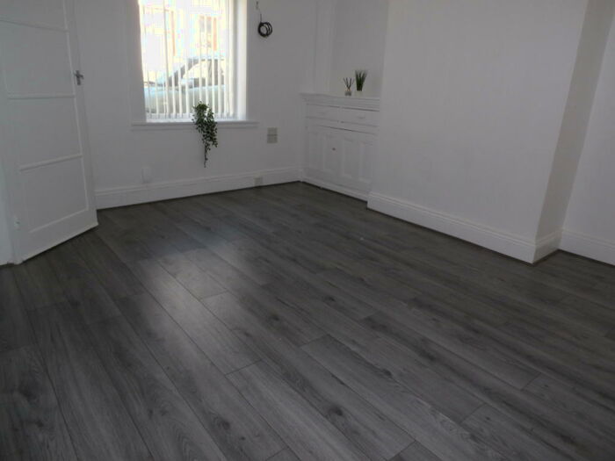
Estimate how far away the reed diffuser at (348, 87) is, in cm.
474.3
